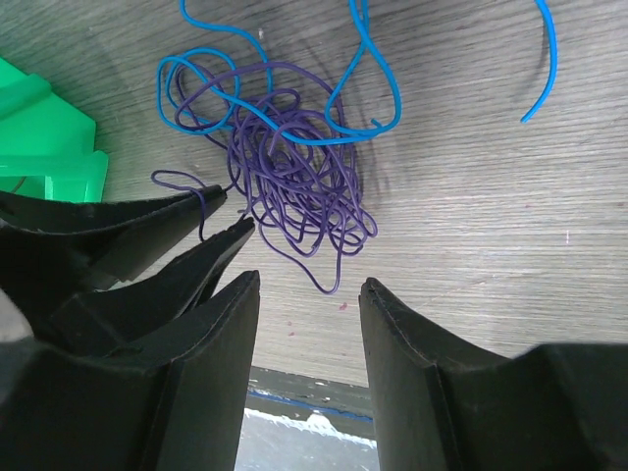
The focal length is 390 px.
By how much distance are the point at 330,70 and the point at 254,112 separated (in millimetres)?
37

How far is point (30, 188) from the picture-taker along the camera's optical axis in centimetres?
28.2

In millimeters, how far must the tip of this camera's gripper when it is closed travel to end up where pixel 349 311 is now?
127

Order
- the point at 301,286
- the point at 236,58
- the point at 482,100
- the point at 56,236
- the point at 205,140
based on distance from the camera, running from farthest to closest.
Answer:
the point at 301,286
the point at 205,140
the point at 236,58
the point at 482,100
the point at 56,236

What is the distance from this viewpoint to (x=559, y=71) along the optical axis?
0.130 m

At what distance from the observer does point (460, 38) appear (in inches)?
5.28

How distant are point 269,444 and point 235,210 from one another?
45.5cm

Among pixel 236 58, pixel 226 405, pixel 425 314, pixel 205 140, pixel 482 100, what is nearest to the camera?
pixel 226 405

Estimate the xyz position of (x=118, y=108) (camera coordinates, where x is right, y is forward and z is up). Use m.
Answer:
(-0.111, 0.214, 0.071)

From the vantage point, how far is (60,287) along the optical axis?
14.0 centimetres

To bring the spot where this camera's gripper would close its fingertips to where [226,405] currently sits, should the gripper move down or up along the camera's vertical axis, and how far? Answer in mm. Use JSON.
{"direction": "down", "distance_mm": 25}

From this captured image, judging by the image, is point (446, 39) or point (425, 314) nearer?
point (446, 39)

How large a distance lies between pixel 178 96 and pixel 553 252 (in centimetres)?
19.9

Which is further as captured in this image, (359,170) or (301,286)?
(301,286)

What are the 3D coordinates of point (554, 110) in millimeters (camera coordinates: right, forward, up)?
(88, 139, 46)

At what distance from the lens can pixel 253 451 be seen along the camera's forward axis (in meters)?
0.621

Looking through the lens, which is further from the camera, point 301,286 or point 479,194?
point 301,286

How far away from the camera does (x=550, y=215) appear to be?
167 millimetres

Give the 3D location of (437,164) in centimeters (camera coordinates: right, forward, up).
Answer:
(5.4, 17.0, 3.1)

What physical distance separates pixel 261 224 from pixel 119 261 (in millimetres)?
88

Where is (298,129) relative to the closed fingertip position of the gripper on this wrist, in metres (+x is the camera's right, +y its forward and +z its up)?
(-0.005, 0.025, 0.066)

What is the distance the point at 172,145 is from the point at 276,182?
7.5 cm

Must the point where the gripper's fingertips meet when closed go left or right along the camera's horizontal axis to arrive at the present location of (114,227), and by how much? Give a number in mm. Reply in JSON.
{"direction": "left", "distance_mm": 73}

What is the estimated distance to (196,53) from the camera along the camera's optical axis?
174 mm

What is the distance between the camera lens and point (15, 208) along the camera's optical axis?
0.116 meters

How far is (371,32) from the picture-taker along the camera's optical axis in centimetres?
14.3

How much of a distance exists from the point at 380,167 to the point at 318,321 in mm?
149
